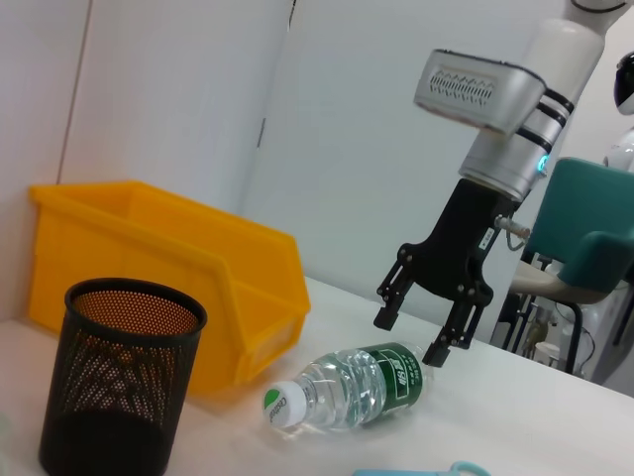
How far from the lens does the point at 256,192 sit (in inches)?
35.95

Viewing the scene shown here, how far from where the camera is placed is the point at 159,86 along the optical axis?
2.012 feet

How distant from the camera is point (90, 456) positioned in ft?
1.117

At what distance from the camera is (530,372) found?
747mm

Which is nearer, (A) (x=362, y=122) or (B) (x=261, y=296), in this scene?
(B) (x=261, y=296)

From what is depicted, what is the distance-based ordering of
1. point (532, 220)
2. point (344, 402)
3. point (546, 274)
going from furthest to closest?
point (546, 274) → point (532, 220) → point (344, 402)

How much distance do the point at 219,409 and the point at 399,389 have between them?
0.148 m

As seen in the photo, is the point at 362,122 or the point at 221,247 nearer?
the point at 221,247

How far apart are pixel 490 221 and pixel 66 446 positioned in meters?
0.338

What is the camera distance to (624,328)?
193.9 cm

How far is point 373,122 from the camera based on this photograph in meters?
0.840

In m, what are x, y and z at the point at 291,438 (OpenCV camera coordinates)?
(-0.014, 0.150, 0.458)

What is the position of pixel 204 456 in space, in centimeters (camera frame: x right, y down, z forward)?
(-7.1, 14.6, 40.9)

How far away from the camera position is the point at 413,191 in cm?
83.9

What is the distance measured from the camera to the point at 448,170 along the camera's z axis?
0.821m

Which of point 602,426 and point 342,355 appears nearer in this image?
point 342,355

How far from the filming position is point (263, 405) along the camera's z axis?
1.465 feet

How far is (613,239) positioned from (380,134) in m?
0.758

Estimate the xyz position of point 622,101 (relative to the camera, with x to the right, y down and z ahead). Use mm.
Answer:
(991, -440, 1933)

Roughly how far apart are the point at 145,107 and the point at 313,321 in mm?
304

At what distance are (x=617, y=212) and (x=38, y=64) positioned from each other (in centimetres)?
150.6

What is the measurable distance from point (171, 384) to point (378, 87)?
587 mm

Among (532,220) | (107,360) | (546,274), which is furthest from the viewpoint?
(546,274)
